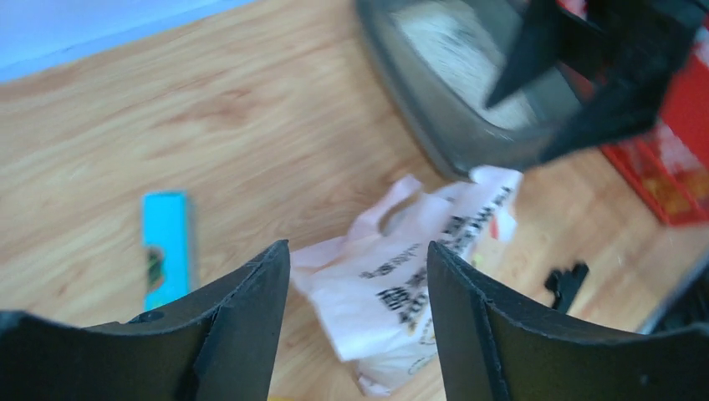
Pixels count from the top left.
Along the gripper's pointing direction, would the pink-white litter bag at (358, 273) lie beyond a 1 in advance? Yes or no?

Yes

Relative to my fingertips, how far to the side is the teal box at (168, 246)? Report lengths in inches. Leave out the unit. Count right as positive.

-7.6

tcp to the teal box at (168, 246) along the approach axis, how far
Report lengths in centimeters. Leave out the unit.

11.3

